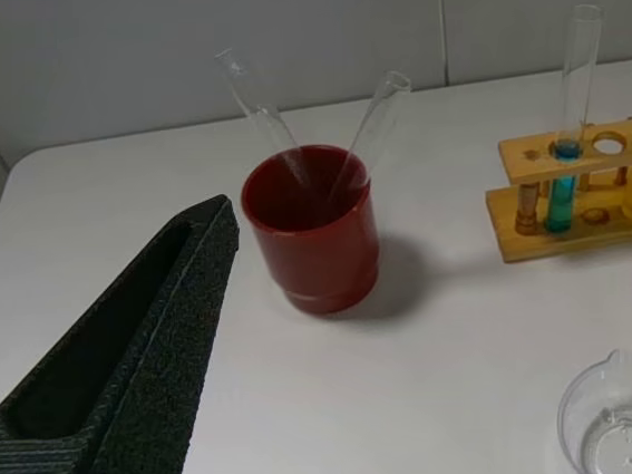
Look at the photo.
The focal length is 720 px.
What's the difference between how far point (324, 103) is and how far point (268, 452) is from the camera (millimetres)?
230 mm.
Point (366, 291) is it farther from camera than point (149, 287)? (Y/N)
Y.
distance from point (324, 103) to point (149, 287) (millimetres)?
579 mm.
